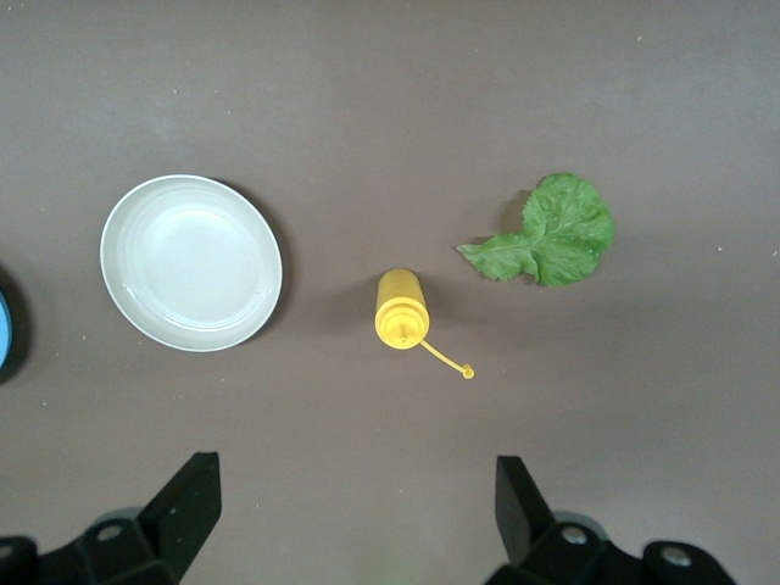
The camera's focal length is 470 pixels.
<question>How far forward of the tool tip is the yellow squeeze bottle, along the tool axis? No need to be exact.</question>
<answer>237 millimeters</answer>
<question>How far forward of the tool tip is the leaf, along the tool axis? No need to be exact.</question>
<answer>366 millimeters</answer>
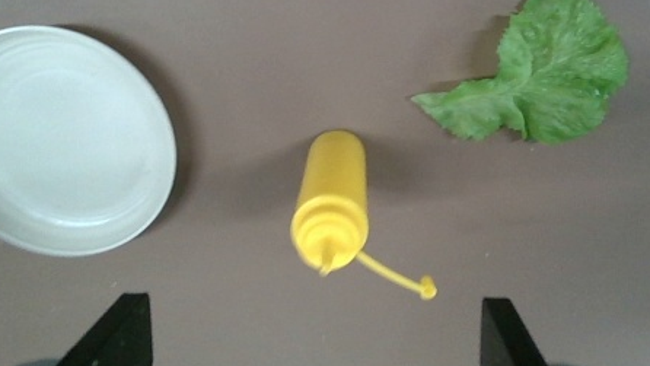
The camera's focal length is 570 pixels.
<question>How far forward of the tool tip is the leaf at 563,66, along the tool axis? No need to be exact.</question>
<answer>291 millimeters</answer>
<question>How far forward of the tool tip is the yellow squeeze bottle, along the tool axis? No need to be exact.</question>
<answer>170 millimeters</answer>
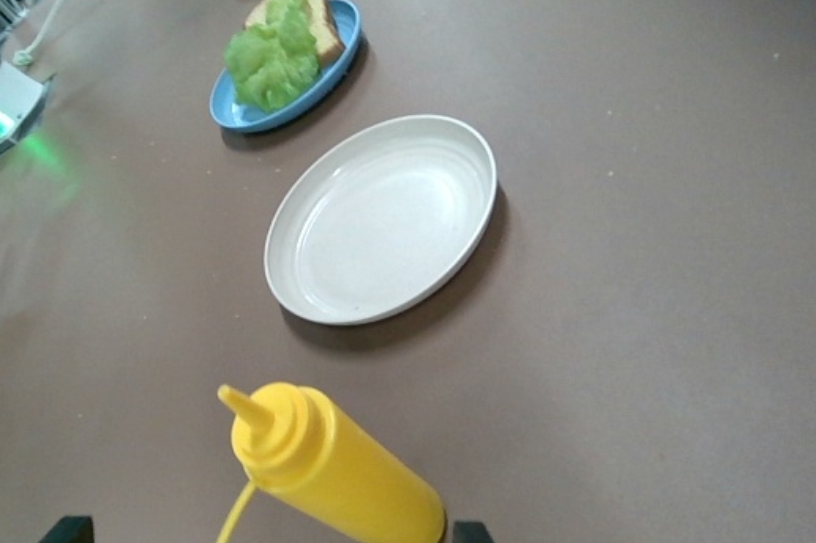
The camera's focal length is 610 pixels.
<question>How far forward of the tool tip is the yellow squeeze bottle, along the tool axis? No need to be exact.</question>
<answer>77 millimeters</answer>
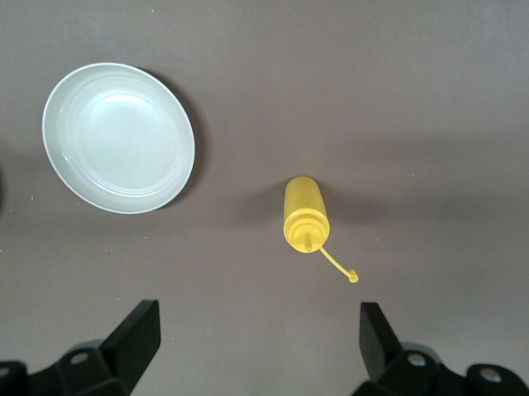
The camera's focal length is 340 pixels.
<question>How far forward of the tool tip is the yellow squeeze bottle, along the tool axis? No need to be exact.</question>
<answer>175 millimeters</answer>
